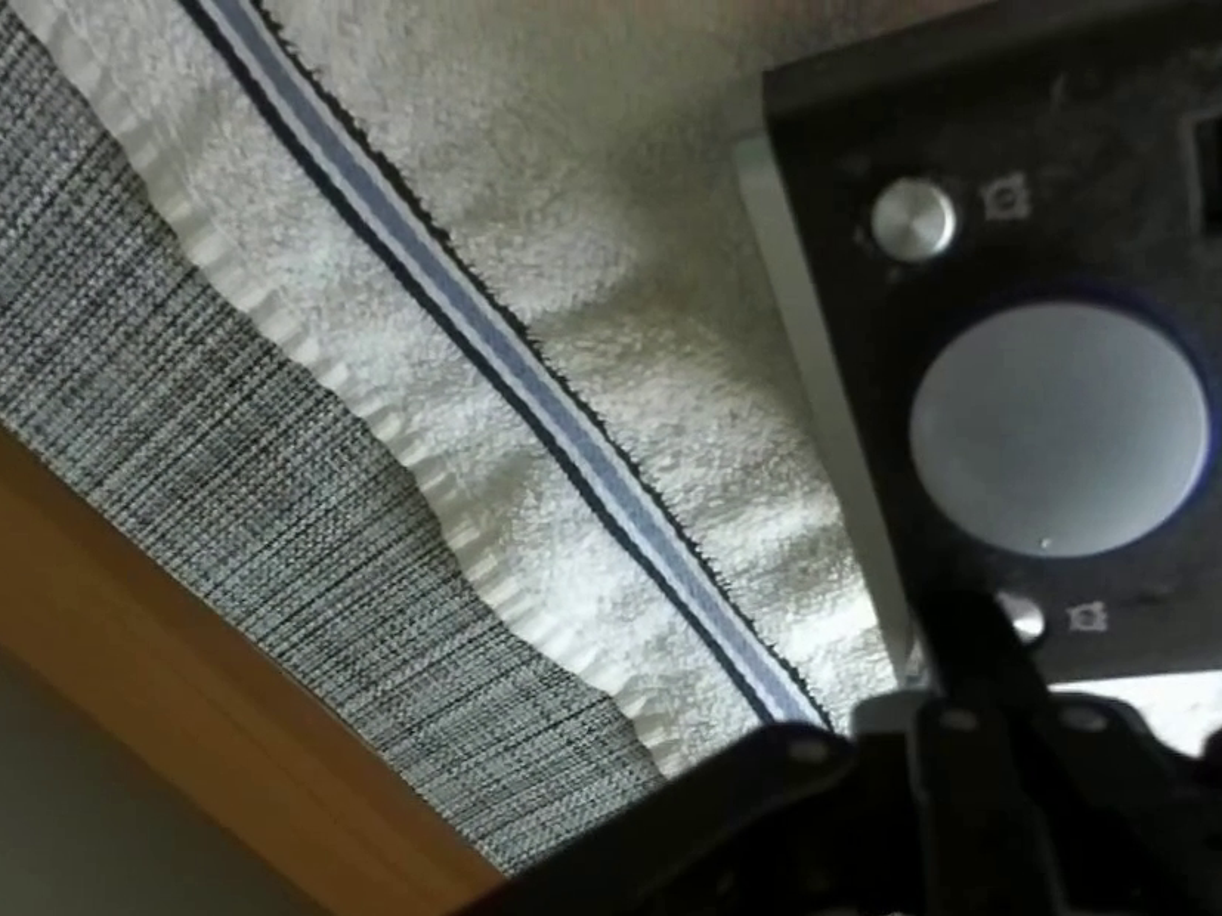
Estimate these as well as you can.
1. distance camera the small silver button near x=915, y=219
In inches, please. Return JSON.
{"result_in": 5.3}
2. distance camera the large round pale disc near x=1061, y=427
In inches, please. Return JSON.
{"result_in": 5.6}
3. Would a 2 inches slot accommodate the large round pale disc near x=1061, y=427 widthwise? Return JSON.
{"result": true}
4. Width across the small silver button near x=915, y=219, please. In inches, please. Return JSON.
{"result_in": 0.4}
